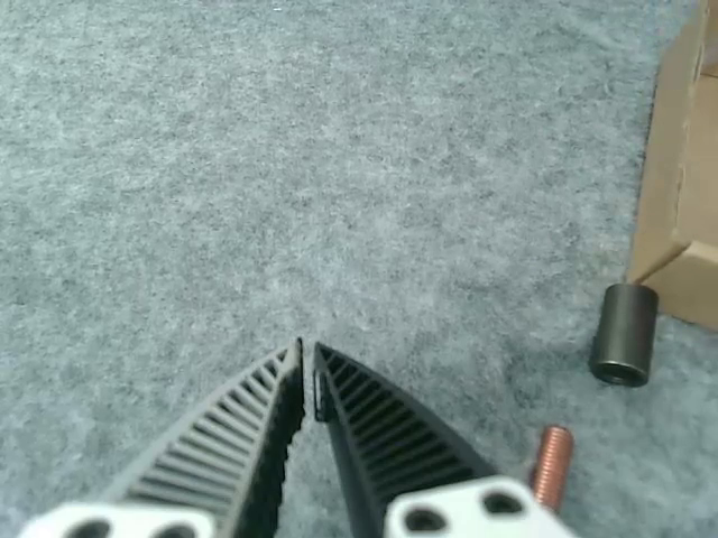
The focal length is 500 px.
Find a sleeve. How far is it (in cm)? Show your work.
Pixel: (625, 333)
Opposite edges: (616, 384), (631, 285)
Size in the image = √((631 - 616)² + (384 - 285)²) = 100 px
Physical size ≈ 3.6 cm
Depth = focal length · physical size / size in the image = 500 · 3.6 / 100 = 18.0 cm
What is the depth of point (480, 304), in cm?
19.5
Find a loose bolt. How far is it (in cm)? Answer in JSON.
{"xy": [552, 466], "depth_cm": 16.2}
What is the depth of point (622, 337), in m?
0.177
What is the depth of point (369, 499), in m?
0.082
